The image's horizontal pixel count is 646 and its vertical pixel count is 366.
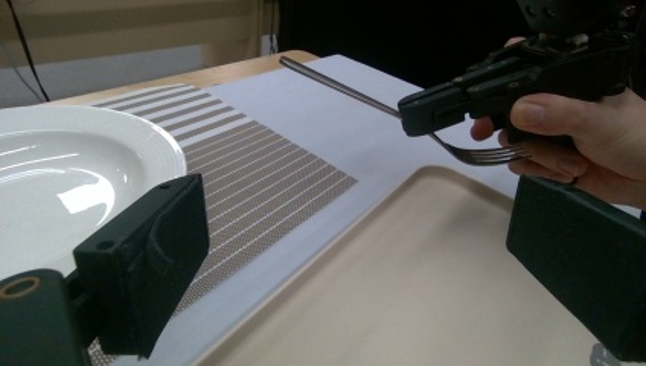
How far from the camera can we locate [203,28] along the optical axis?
1.577 meters

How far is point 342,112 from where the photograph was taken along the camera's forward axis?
1.460ft

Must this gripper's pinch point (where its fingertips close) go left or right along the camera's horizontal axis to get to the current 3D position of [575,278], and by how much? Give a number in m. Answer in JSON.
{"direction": "right", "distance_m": 0.052}

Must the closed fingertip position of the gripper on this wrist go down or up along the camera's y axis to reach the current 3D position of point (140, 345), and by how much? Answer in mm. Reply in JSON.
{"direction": "down", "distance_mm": 25}

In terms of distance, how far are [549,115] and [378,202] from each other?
5.45 inches

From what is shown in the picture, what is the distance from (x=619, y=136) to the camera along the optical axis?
0.658ft

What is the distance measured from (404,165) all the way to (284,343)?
236 millimetres

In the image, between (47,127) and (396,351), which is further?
(47,127)

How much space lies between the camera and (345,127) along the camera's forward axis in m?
0.411

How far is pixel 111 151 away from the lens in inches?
10.99

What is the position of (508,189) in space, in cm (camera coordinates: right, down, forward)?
(20.1, 0.7, 35.7)

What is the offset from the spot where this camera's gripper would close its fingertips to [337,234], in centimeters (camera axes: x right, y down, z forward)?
(0.2, 3.4, 15.7)

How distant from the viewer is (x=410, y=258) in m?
0.255

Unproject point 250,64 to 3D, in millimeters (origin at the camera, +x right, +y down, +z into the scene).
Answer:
(-128, -209, 584)

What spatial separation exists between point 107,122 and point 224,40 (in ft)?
5.215

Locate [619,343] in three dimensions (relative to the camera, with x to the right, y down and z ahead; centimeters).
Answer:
(6.3, 3.4, 7.0)

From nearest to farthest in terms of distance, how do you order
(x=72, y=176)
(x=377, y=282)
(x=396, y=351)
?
(x=396, y=351) < (x=377, y=282) < (x=72, y=176)

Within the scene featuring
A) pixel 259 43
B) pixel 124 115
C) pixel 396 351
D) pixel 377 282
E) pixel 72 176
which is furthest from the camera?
pixel 259 43

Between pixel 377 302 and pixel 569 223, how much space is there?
159 millimetres

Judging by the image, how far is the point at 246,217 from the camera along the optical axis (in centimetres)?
26.9

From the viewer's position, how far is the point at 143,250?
0.065 meters

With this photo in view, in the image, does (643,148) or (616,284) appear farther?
(643,148)

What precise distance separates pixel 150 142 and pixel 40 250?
10.9cm

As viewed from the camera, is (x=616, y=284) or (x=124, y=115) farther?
(x=124, y=115)

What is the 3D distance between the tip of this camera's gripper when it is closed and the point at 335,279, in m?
0.131

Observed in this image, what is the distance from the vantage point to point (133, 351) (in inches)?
2.55

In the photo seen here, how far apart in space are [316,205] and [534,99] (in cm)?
17.8
